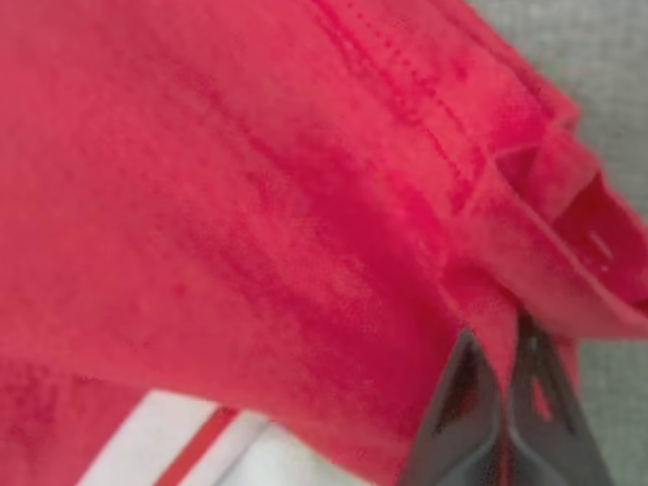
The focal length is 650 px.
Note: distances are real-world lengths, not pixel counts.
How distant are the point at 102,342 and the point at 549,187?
3.48 inches

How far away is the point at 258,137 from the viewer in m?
0.125

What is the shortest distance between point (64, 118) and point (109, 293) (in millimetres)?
34

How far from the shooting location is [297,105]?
0.402 feet

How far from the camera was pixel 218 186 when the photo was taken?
0.417 feet

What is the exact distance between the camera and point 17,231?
139mm

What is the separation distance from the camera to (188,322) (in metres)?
0.127

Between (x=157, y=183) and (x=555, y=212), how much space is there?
0.074 metres

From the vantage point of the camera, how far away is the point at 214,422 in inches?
4.70

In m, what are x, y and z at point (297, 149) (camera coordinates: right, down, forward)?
(-0.004, -0.017, 0.123)

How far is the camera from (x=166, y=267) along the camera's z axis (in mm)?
130

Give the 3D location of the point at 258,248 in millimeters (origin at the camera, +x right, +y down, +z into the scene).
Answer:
(-12, 1, 125)

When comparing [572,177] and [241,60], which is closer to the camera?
[572,177]

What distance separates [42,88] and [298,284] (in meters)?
0.061

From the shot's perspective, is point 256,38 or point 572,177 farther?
point 256,38

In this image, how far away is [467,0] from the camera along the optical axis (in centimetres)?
11.9
